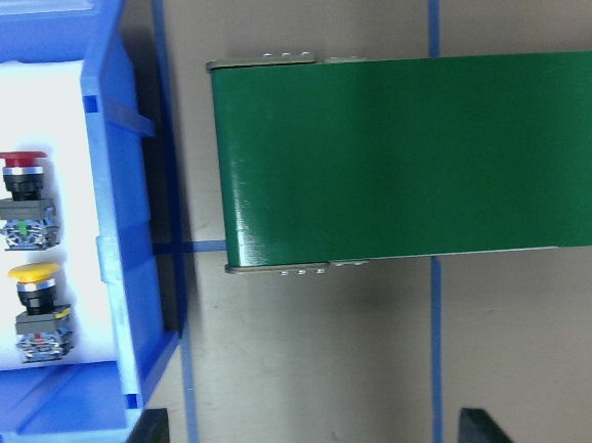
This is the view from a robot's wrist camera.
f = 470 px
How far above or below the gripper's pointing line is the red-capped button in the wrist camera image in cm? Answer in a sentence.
Move 10.1 cm up.

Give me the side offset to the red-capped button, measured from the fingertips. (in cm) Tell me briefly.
Close to 21.4 cm left.

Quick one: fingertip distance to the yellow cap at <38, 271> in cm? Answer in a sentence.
Distance is 30.4 cm.

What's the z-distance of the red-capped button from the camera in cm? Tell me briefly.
About 35.8 cm.

